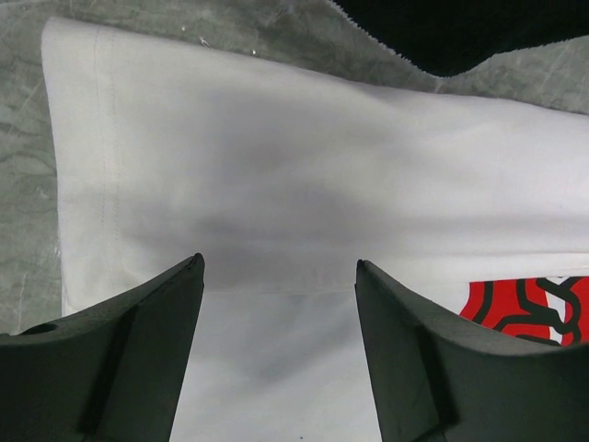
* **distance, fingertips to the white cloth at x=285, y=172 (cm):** 5.4
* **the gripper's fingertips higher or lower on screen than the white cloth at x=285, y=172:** lower
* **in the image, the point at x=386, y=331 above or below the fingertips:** below
